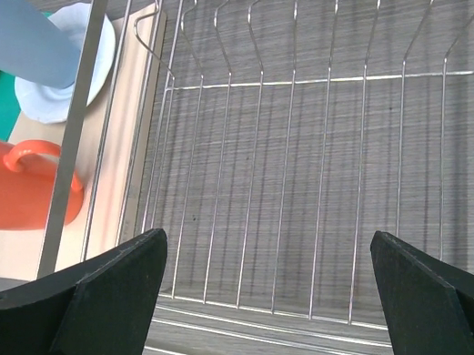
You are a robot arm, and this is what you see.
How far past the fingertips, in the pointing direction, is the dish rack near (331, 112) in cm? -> About 18.1cm
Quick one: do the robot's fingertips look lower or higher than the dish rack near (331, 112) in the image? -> Lower
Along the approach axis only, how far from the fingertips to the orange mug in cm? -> About 12.3cm
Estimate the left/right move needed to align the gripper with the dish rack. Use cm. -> 5.4cm right
